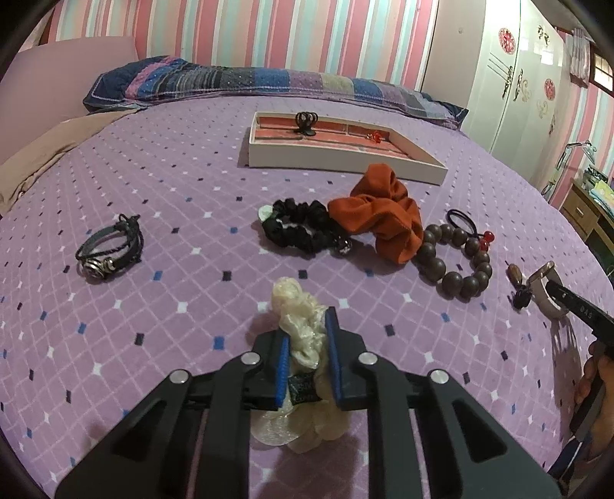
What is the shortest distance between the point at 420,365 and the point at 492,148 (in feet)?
6.471

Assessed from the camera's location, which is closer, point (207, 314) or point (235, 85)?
point (207, 314)

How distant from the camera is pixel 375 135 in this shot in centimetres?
47.8

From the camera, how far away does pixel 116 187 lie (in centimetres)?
23.0

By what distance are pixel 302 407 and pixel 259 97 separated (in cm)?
108.7

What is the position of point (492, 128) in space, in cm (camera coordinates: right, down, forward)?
(136.9, -91.2, 115.8)

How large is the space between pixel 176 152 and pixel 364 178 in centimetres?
31.3

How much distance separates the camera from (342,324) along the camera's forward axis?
0.145m

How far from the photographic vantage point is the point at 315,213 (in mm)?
201

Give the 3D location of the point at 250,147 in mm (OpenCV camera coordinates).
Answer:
(-75, -137, 283)

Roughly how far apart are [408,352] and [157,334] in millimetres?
159

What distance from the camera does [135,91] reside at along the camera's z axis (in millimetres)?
737

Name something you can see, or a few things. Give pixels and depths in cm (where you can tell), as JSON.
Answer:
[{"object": "brown bead bracelet", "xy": [455, 259]}, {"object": "black scrunchie", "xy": [297, 228], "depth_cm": 18.1}, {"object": "cream scrunchie", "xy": [301, 319], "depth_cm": 10.5}, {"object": "orange scrunchie", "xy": [384, 217], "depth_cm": 16.8}, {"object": "white jewelry tray", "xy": [338, 159], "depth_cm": 31.4}, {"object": "black leather bracelet", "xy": [109, 250]}]

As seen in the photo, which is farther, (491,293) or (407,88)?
(407,88)

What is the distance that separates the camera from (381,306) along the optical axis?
160 mm

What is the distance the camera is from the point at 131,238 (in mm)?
152

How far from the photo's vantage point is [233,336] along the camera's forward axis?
0.418 ft

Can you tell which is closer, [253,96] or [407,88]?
[253,96]
